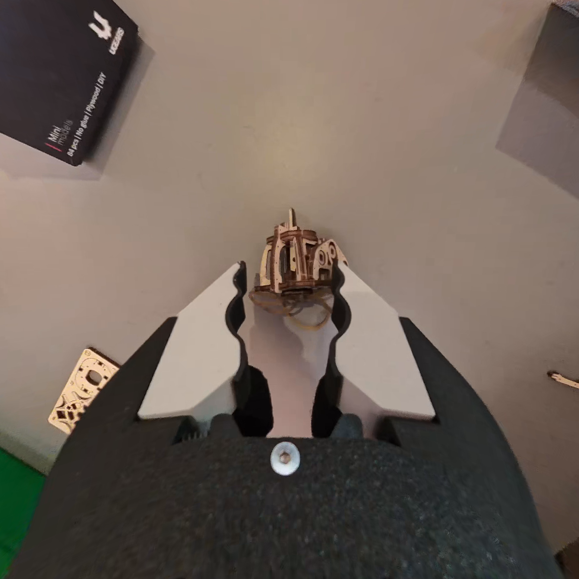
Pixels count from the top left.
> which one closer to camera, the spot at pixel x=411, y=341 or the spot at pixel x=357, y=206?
the spot at pixel x=411, y=341
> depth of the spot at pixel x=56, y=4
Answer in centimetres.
12.1 centimetres
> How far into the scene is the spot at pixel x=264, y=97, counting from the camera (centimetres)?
15.7 centimetres
